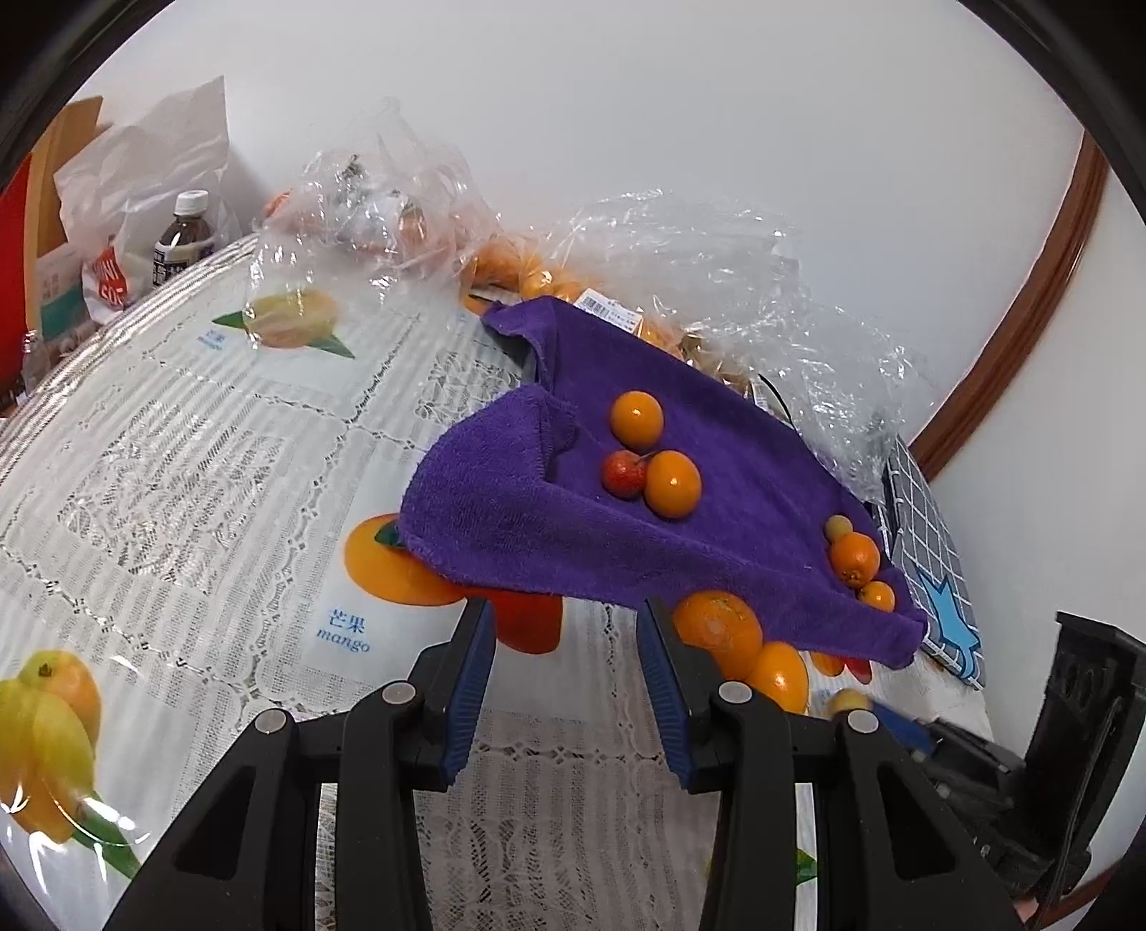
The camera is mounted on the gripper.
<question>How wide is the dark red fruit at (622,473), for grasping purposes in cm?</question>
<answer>2 cm</answer>
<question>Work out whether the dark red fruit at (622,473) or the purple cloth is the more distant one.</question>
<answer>the dark red fruit</answer>
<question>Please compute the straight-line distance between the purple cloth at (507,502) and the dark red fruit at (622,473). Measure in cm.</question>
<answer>8 cm</answer>
